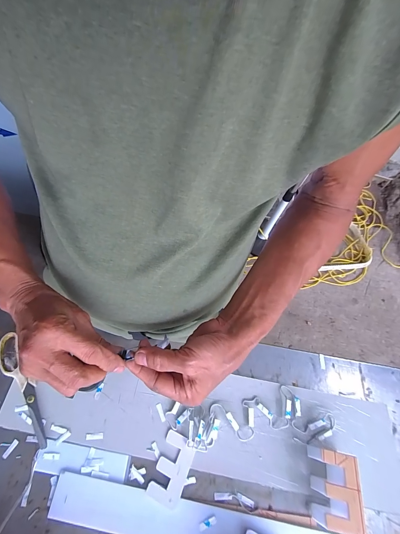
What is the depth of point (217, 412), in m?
0.381
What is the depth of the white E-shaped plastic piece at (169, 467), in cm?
36.3
